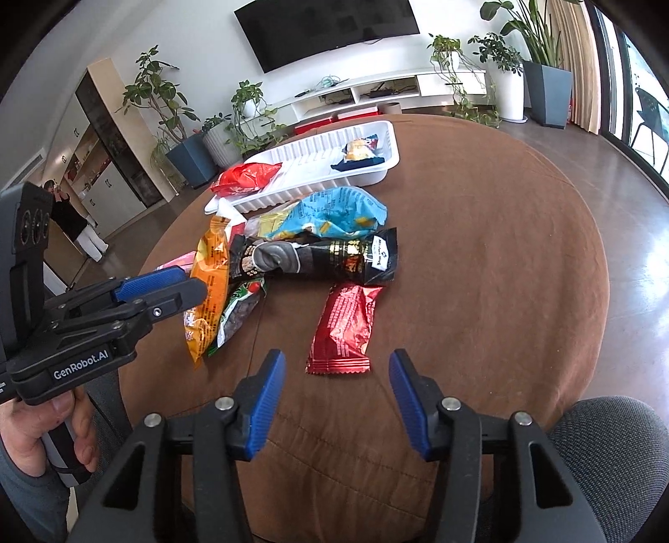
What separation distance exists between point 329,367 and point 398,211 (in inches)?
6.38

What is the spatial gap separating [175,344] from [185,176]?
284.3 cm

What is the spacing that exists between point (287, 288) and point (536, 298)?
0.643 feet

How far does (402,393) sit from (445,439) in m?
0.03

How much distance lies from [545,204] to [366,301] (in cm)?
20.4

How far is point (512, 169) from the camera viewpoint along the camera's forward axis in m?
0.22

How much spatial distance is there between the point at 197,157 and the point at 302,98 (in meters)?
1.27

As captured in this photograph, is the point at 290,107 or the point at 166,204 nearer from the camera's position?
the point at 290,107

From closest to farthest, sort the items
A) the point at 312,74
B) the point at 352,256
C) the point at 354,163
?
1. the point at 352,256
2. the point at 354,163
3. the point at 312,74

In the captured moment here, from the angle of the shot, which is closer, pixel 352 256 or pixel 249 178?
pixel 352 256

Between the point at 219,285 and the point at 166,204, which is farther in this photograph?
the point at 166,204

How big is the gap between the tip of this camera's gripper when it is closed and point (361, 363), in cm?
2.6

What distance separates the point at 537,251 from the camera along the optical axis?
0.15 meters

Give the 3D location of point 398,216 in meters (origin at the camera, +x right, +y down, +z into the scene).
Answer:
(0.060, -0.069, 0.230)

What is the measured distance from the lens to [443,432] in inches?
2.46

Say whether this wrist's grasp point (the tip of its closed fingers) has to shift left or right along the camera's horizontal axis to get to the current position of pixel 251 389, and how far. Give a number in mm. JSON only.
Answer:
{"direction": "left", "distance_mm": 30}

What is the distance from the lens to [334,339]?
155 mm

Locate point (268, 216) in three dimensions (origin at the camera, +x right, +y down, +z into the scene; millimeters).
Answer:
(-74, -82, 272)

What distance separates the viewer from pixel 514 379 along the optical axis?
4.38 inches

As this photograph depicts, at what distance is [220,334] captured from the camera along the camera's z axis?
183 millimetres

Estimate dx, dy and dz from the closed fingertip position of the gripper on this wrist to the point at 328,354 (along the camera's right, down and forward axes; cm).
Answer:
(-0.5, 0.4, 2.5)

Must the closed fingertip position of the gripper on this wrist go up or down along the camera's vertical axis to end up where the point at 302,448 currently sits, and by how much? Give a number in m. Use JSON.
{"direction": "down", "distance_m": 0.058}

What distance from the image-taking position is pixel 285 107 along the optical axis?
68.91 inches

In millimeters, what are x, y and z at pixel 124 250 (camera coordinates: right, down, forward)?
(-2545, -473, 2286)

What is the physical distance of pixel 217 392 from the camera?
17.3 centimetres

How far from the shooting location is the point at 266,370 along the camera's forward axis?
9.1 cm

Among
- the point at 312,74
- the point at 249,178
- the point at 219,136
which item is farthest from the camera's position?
the point at 219,136
